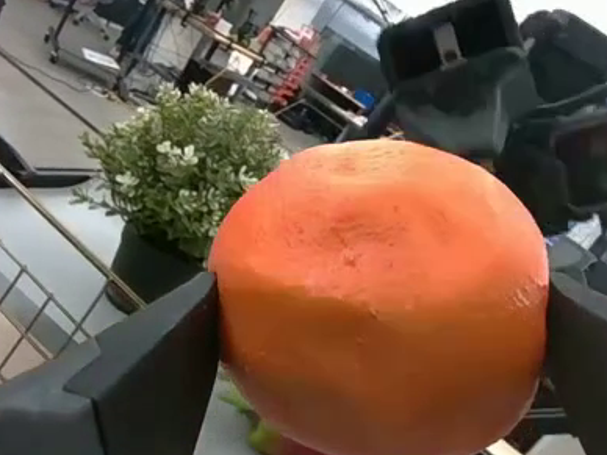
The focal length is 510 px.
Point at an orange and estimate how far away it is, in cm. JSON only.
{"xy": [377, 285], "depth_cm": 8.5}
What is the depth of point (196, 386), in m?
0.088
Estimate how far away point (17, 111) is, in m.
2.695
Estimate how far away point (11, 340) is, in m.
0.359
